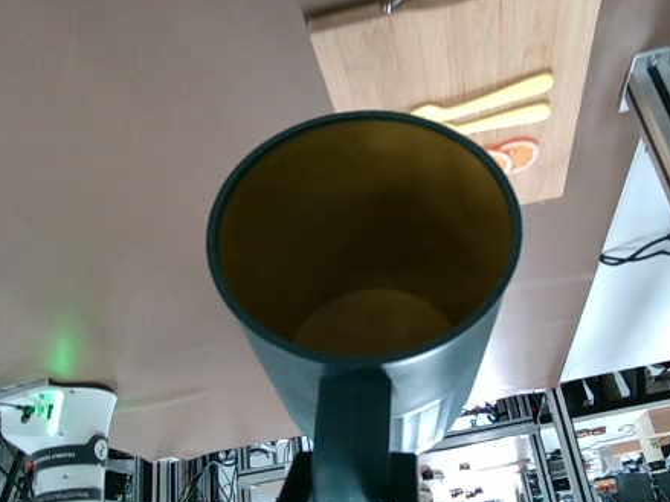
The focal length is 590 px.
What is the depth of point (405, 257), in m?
0.223
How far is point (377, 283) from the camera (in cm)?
23.9
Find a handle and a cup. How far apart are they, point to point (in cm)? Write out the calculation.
Handle: at (353, 423), depth ≈ 13.8 cm
Cup: at (363, 263), depth ≈ 22.9 cm
Gap across the image ≈ 4.1 cm
Depth gap = 22.9 - 13.8 = 9.1 cm
Straight-line distance = √(gap across the image² + depth gap²) = √(4.1² + 9.1²) = 10.0 cm
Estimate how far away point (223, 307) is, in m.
0.918
